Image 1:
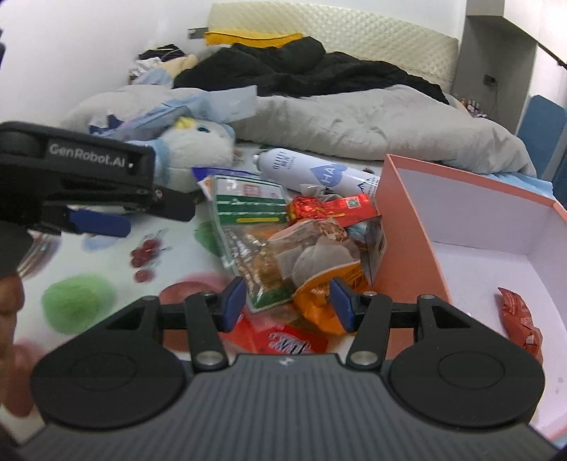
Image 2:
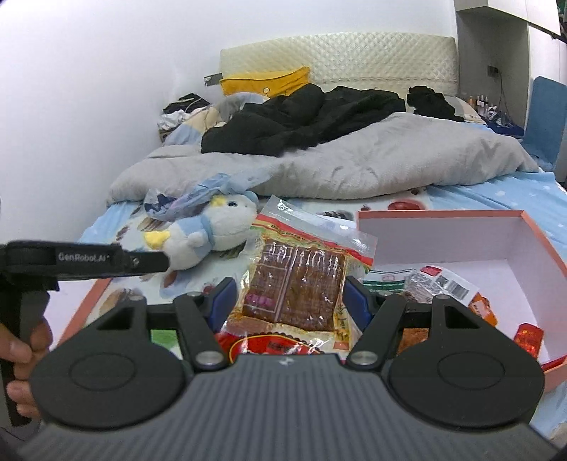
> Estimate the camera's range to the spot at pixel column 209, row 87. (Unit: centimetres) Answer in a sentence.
In camera coordinates, the spot at pixel column 209, row 87 has a depth of 193.7 centimetres.
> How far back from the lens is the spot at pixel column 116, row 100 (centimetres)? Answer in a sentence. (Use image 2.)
The spot at pixel column 116, row 100 lies at roughly 128.8 centimetres from the camera.
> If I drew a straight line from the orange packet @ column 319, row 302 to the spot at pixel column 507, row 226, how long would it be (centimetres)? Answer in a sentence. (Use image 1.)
The orange packet @ column 319, row 302 and the spot at pixel column 507, row 226 sit about 33.4 centimetres from each other.
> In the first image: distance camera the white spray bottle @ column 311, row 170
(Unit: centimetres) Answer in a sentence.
Along the camera's viewing axis, the white spray bottle @ column 311, row 170 is 37.5 centimetres out.
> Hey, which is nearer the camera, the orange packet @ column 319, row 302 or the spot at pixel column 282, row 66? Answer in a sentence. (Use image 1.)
Between the orange packet @ column 319, row 302 and the spot at pixel column 282, row 66, the one more in the foreground is the orange packet @ column 319, row 302.
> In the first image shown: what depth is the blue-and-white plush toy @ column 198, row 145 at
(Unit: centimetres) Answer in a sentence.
From the lens, the blue-and-white plush toy @ column 198, row 145 is about 33.9 centimetres away.
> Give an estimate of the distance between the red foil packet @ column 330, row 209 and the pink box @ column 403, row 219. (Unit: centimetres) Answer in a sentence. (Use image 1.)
In the real scene, the red foil packet @ column 330, row 209 and the pink box @ column 403, row 219 are separated by 10.5 centimetres, point to point.
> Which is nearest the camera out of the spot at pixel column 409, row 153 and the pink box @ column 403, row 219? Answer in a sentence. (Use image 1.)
Comparing the spot at pixel column 409, row 153 with the pink box @ column 403, row 219, the nearer to the camera is the pink box @ column 403, row 219.
